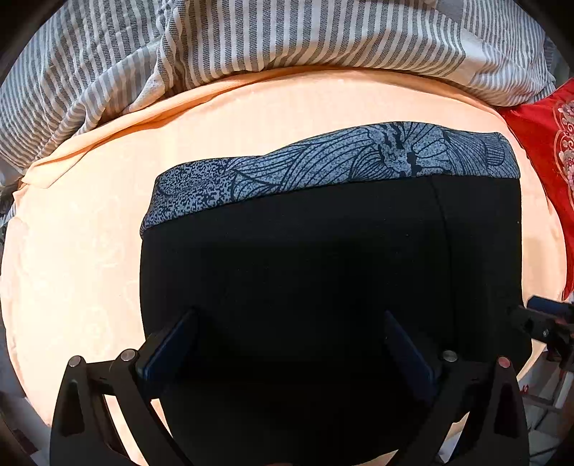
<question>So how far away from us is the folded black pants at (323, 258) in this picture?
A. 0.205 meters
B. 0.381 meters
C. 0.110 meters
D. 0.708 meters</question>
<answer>C.</answer>
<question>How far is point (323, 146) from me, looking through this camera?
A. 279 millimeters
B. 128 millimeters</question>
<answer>B.</answer>
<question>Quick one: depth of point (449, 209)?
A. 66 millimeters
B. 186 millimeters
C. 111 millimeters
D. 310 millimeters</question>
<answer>C.</answer>
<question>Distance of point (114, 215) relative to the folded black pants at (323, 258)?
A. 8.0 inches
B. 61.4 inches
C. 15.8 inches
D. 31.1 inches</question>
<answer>A.</answer>
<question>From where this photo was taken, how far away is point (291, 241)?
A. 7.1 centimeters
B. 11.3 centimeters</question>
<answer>B.</answer>
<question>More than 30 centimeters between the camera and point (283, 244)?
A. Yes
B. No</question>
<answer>B.</answer>
